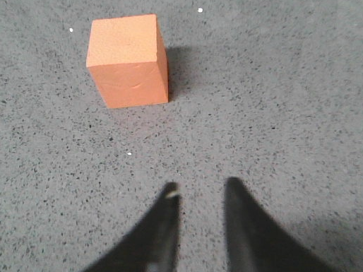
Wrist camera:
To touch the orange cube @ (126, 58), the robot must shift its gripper 7 centimetres to the left, 1 centimetre up and 19 centimetres forward.
